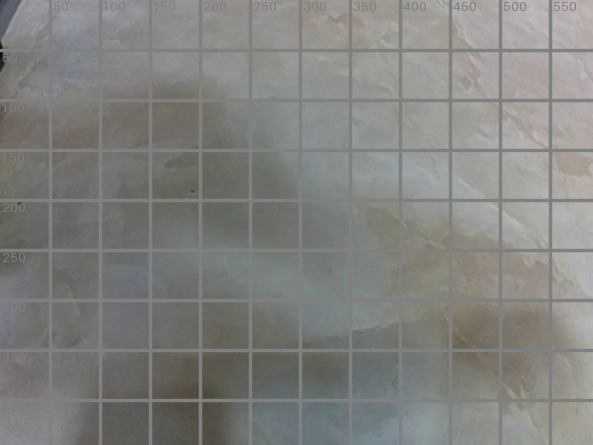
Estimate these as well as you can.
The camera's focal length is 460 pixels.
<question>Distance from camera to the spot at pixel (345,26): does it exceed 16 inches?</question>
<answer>no</answer>
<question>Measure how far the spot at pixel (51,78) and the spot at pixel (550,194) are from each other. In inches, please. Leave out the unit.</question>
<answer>7.8</answer>
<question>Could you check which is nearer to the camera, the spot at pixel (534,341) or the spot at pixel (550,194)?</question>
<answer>spot at pixel (534,341)</answer>
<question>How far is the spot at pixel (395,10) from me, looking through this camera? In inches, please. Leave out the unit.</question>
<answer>7.8</answer>
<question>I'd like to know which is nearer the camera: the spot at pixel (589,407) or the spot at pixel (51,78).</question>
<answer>spot at pixel (589,407)</answer>
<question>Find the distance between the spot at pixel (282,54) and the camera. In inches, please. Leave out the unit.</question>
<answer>6.9</answer>
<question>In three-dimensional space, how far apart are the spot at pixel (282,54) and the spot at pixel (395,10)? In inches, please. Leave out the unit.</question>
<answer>2.6</answer>
